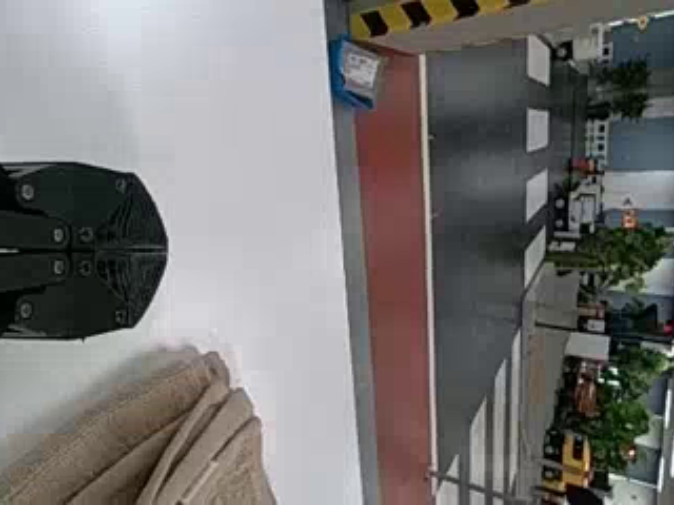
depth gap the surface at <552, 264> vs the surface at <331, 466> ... 757 centimeters
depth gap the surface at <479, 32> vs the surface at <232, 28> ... 183 centimeters
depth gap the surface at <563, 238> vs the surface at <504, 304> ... 317 centimeters
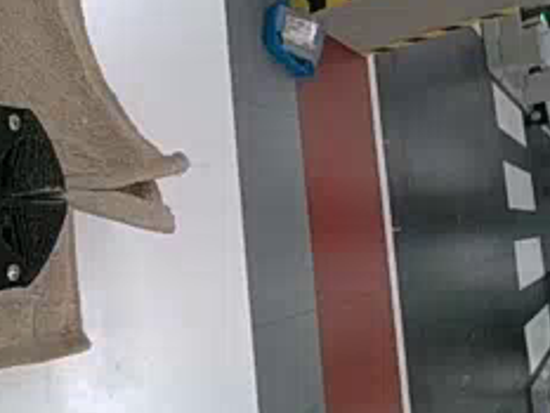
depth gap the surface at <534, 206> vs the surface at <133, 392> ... 736 centimeters
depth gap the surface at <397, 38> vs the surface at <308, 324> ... 58 centimeters
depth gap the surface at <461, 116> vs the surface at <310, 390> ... 272 centimeters
